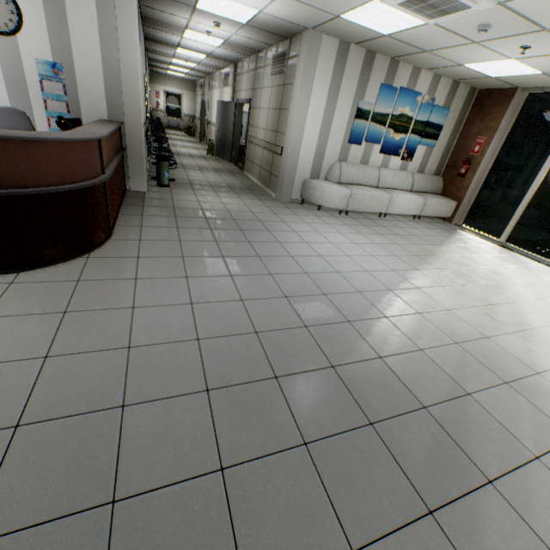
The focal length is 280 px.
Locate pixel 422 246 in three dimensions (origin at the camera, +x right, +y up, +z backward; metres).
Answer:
(2.96, 0.58, -5.53)

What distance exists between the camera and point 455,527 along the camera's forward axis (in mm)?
1404

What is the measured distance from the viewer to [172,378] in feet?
6.19

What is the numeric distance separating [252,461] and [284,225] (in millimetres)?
4180

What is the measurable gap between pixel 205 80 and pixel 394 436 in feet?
63.1

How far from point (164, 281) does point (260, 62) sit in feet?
25.3

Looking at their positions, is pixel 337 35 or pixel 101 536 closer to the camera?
pixel 101 536

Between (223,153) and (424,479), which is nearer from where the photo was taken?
(424,479)

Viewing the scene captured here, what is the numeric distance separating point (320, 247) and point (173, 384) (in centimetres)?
327

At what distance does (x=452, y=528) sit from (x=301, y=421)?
0.89 m

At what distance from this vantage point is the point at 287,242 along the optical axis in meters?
4.45

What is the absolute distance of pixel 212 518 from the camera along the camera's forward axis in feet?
4.17

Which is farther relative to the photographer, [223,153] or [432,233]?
[223,153]

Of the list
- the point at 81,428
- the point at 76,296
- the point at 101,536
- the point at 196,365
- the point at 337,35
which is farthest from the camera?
the point at 337,35

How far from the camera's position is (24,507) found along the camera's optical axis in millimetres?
1198

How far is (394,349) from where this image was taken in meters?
2.56

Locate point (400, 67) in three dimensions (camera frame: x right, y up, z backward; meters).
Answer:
(2.80, 4.65, -6.16)

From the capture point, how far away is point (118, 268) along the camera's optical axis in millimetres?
2963

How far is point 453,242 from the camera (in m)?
6.15

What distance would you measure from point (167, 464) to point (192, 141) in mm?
17173

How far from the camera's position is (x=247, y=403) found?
71.6 inches

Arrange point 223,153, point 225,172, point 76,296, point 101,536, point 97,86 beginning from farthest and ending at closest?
1. point 223,153
2. point 225,172
3. point 97,86
4. point 76,296
5. point 101,536

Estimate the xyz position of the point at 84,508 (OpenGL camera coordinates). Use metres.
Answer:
(-0.85, -1.04, -1.23)
